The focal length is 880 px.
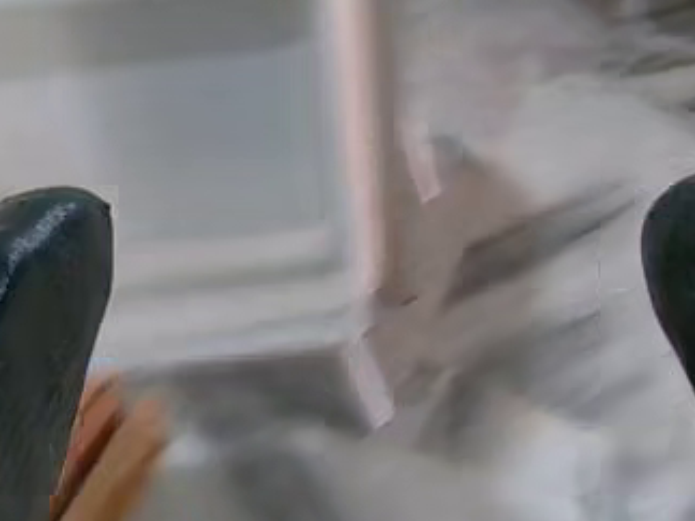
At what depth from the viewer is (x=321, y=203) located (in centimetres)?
68.9

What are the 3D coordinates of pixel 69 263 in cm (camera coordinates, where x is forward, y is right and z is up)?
(8.6, -2.7, 0.0)

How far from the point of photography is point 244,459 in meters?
1.006

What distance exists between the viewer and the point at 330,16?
53.5 cm

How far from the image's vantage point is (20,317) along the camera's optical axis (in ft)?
0.238

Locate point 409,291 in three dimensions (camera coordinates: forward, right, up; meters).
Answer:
(0.838, 0.058, -0.028)

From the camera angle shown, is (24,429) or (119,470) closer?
(24,429)

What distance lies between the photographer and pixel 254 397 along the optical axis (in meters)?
1.065

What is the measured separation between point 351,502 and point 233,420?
0.176 m

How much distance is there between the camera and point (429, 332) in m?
1.124

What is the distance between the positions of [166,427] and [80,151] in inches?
16.99

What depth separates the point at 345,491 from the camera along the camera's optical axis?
0.968 meters

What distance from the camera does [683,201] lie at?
10.1 centimetres

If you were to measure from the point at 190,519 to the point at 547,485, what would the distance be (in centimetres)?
38.5

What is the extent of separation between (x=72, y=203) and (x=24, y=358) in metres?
0.023

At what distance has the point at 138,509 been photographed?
3.185 feet

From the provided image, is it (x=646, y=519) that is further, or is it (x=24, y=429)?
(x=646, y=519)

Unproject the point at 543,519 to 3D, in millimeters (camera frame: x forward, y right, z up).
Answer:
(938, 203, -268)

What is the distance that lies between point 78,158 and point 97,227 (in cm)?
64.0

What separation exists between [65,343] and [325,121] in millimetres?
530

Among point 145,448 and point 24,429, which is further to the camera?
point 145,448
